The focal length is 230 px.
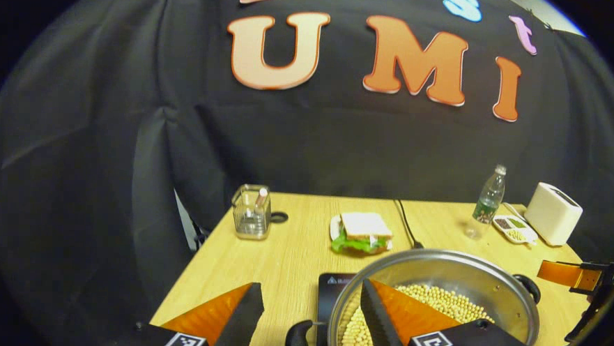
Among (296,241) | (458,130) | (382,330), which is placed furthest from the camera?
(458,130)

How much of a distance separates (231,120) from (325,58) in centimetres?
37.2

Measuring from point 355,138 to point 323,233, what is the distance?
0.358m

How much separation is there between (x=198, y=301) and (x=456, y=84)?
0.945m

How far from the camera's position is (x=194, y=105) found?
663mm

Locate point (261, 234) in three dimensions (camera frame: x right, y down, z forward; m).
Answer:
(-0.100, 0.151, 0.463)

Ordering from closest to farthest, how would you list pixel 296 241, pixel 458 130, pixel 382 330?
pixel 382 330 → pixel 296 241 → pixel 458 130

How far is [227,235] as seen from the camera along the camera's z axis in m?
0.475

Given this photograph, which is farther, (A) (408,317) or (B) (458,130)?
(B) (458,130)

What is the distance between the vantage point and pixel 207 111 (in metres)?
0.679

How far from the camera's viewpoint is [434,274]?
0.830ft

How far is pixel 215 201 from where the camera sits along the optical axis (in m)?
0.778

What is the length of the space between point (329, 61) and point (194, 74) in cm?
44.7

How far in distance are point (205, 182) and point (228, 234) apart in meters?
0.344

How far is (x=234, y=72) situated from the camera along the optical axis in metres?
0.624

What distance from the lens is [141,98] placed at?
1.681 feet

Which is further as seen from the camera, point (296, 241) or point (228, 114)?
point (228, 114)

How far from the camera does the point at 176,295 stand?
10.66 inches

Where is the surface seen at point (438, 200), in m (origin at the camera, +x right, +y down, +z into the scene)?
(0.499, 0.111, 0.734)

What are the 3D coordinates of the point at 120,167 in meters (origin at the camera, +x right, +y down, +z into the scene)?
(-0.510, -0.028, 0.452)

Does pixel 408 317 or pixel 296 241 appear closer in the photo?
pixel 408 317

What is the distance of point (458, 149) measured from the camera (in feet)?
2.131

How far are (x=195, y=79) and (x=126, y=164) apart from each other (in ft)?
1.260
